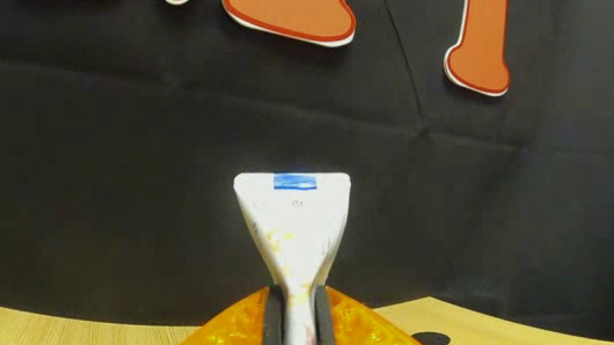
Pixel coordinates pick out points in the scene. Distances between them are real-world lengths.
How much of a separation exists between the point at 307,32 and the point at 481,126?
1.057 feet

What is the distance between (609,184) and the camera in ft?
1.52

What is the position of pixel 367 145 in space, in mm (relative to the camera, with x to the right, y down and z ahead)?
(76, -38, 458)

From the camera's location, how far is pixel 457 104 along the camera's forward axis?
0.50 m

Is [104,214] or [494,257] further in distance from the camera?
[494,257]

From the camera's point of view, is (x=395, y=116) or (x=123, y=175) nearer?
(x=123, y=175)

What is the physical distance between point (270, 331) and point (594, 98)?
2.381 ft

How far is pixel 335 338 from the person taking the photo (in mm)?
99

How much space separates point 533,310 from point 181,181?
0.58m

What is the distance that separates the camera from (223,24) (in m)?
0.34

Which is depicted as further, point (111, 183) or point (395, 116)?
point (395, 116)

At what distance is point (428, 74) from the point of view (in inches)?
18.62

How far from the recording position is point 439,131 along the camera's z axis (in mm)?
498

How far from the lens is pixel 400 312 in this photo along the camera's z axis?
0.53 m

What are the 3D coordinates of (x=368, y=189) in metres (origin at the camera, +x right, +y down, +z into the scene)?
(0.080, 0.026, 0.476)

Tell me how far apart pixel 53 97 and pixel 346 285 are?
0.44 m

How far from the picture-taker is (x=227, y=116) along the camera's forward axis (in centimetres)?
37.1

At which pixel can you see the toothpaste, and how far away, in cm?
(294, 222), 14.1 cm
